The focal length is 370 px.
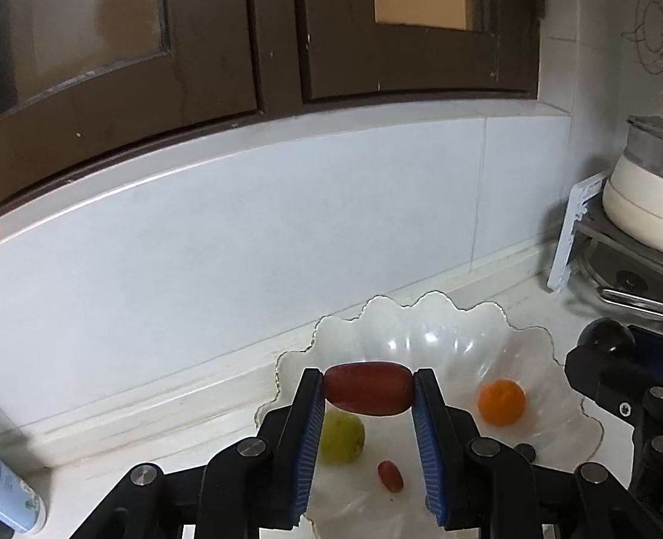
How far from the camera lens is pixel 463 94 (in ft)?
1.289

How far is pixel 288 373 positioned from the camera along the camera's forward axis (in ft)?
1.038

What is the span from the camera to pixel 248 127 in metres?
0.312

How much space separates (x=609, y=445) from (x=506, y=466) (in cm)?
33.2

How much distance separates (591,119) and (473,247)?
29.4 centimetres

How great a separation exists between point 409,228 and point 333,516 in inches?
11.02

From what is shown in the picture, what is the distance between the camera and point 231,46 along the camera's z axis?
273 mm

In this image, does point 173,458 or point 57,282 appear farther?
point 173,458

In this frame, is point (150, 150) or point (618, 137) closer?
point (150, 150)

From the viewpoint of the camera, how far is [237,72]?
0.943ft

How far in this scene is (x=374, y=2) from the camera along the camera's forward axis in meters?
0.300

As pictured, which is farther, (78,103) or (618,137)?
(618,137)

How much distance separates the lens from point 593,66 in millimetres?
365

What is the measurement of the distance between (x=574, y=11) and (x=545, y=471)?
1.780ft

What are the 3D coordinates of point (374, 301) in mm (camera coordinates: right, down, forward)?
(44, 34, 377)

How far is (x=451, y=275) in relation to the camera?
0.435 metres

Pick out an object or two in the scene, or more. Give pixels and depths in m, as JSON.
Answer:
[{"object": "white scalloped bowl", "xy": [449, 335], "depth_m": 0.366}, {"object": "red oblong fruit", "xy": [368, 387], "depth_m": 0.112}, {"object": "green fruit", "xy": [341, 438], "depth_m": 0.271}]

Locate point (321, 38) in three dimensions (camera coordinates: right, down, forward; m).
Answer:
(-0.015, -0.220, 0.299)
